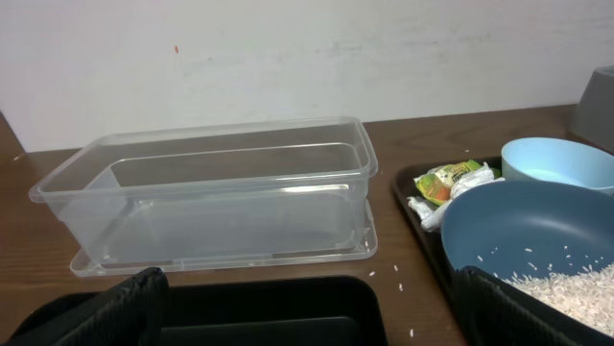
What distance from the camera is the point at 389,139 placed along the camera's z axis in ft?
1.792

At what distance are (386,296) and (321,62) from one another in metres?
0.418

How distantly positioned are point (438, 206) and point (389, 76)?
1.039ft

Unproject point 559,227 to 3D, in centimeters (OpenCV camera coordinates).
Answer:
(25.2, 5.4, 31.0)

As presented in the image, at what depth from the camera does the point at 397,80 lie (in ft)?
1.902

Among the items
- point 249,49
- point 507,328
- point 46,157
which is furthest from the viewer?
point 46,157

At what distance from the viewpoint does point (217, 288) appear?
0.256 m

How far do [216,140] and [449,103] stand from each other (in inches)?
18.18

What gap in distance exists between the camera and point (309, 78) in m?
0.570

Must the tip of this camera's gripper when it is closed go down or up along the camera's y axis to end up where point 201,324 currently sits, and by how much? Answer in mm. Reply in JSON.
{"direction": "down", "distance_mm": 96}

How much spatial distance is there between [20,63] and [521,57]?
0.889m

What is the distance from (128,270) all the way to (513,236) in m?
0.402

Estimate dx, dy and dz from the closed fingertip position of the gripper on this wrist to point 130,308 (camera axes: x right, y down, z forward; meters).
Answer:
(-0.045, 0.001, -0.015)

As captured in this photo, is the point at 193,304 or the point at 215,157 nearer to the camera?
the point at 193,304

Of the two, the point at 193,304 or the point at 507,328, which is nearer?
the point at 507,328

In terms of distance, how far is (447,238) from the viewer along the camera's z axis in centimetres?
27.8

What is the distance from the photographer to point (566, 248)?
0.975ft

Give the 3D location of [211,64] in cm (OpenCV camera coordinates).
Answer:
(-17.2, -19.2, 54.7)

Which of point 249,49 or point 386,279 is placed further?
point 249,49

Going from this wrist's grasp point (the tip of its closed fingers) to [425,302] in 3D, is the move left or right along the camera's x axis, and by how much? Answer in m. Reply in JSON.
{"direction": "right", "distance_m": 0.103}

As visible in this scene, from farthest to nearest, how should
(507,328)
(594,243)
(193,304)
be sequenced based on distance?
(594,243) → (193,304) → (507,328)

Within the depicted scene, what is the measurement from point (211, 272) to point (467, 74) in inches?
21.95

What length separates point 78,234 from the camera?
0.305m

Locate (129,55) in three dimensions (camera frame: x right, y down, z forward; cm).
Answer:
(-30.9, -20.4, 53.2)

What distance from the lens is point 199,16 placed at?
1.668 feet

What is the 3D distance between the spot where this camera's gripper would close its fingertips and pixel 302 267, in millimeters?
225

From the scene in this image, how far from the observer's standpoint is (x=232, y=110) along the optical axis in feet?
1.939
